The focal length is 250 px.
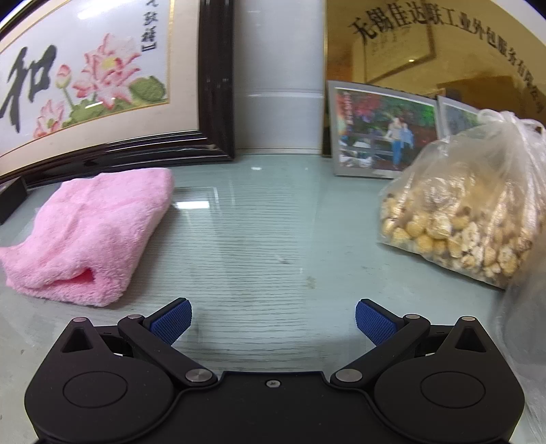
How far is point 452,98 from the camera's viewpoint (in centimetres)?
29.8

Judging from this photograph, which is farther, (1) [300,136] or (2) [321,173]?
(1) [300,136]

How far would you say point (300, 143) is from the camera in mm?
399

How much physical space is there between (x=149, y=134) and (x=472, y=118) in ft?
1.712

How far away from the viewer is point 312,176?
1.022 feet

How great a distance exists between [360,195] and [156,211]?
21.5cm

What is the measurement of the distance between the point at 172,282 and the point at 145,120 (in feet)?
0.879

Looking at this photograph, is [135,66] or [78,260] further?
[135,66]

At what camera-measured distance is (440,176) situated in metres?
0.168

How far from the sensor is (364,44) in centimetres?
27.1

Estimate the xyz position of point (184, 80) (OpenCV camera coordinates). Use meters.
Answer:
(-0.124, -0.219, 0.286)

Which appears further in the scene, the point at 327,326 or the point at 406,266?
the point at 406,266

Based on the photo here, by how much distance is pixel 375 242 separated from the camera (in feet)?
0.698

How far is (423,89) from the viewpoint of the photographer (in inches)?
11.71

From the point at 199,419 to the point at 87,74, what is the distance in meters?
0.473

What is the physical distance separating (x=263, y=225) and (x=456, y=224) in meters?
0.164

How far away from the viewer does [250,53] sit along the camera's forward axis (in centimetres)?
31.9

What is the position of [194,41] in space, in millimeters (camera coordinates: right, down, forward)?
(-111, -271, 260)

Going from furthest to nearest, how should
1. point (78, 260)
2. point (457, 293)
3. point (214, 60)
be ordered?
point (214, 60) > point (457, 293) > point (78, 260)

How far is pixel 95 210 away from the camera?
0.650 ft

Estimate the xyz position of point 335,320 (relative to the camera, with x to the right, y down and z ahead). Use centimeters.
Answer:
(3.8, 5.0, 15.3)

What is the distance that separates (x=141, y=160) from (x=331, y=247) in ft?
0.983

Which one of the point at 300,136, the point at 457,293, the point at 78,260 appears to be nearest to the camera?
the point at 78,260
